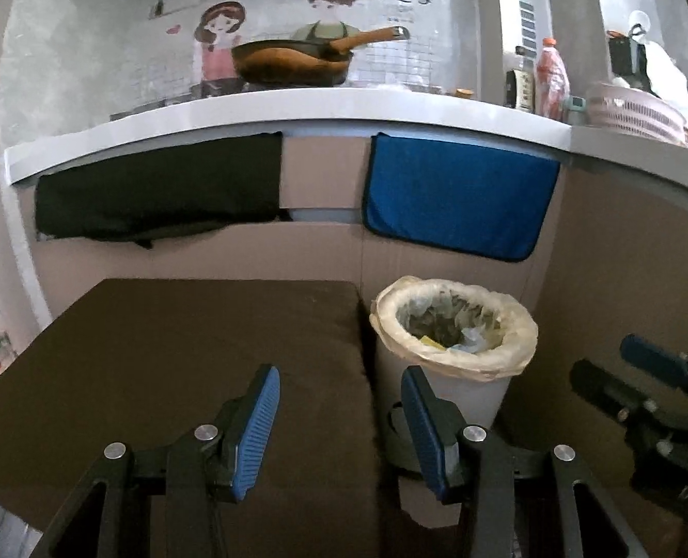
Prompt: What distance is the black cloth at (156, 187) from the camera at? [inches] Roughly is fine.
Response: 20 in or so.

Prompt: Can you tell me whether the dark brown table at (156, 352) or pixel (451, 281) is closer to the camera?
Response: The dark brown table at (156, 352) is closer.

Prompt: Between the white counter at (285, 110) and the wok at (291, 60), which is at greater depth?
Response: The wok, by depth.

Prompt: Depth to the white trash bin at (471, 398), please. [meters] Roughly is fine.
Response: Close to 0.39 m.

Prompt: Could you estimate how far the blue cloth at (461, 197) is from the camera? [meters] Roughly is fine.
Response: The blue cloth at (461, 197) sits about 0.53 m away.

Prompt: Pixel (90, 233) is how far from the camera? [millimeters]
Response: 529 mm.

